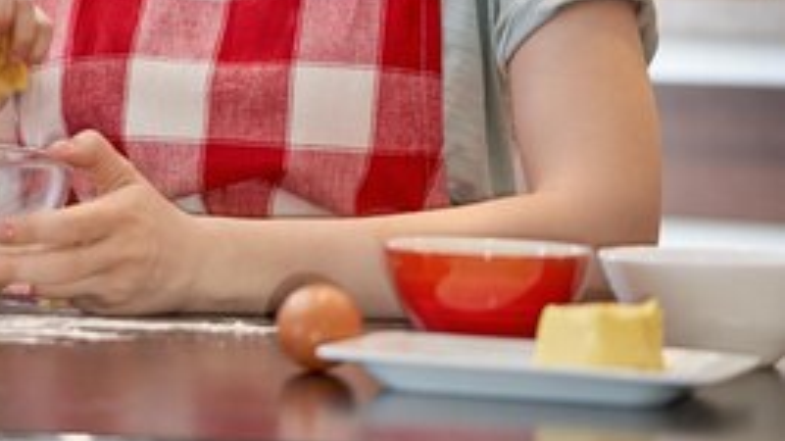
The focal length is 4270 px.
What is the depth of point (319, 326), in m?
2.371
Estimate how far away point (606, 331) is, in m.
2.287
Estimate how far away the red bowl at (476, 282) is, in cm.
246.8
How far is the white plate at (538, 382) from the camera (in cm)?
228.5
